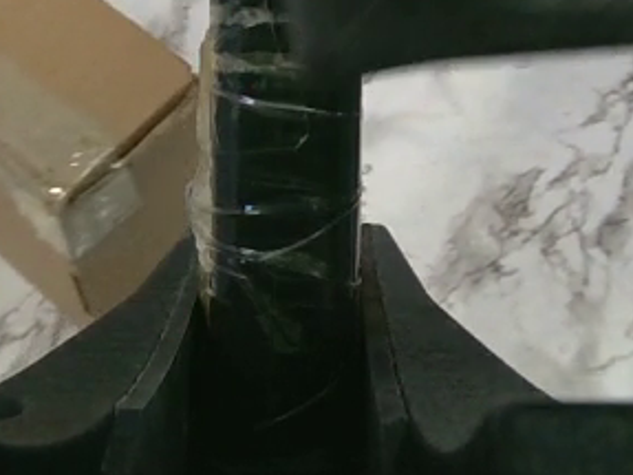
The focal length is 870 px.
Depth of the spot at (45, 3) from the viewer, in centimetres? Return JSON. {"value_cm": 25.9}
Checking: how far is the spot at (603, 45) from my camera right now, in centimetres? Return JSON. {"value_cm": 5.5}
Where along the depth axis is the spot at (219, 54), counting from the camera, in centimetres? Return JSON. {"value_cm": 9.1}
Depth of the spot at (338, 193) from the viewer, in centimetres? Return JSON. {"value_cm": 9.4}
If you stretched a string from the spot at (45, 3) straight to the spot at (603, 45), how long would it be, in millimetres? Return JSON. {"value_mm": 236}
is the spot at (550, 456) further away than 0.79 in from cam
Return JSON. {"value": true}
